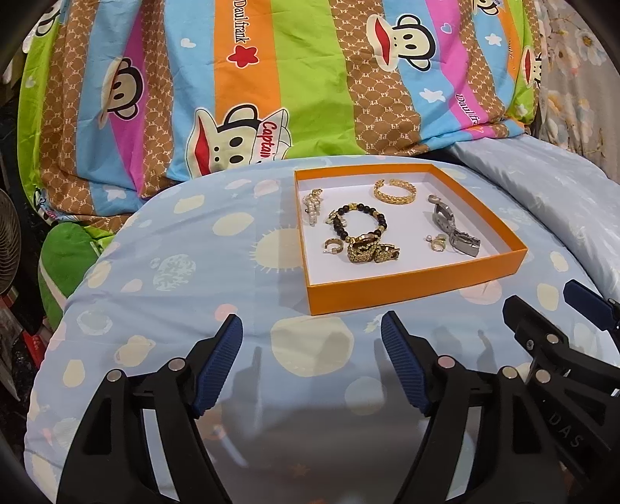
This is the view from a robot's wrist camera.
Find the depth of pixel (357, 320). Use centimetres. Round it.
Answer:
About 16 cm.
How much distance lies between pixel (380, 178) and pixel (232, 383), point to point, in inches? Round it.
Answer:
About 12 in.
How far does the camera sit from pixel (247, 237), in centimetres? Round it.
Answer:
About 25 cm.
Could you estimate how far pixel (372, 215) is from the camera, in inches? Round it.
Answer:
About 10 in.
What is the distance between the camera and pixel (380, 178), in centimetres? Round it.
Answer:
About 32 cm.
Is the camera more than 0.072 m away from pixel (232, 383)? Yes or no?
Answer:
Yes.
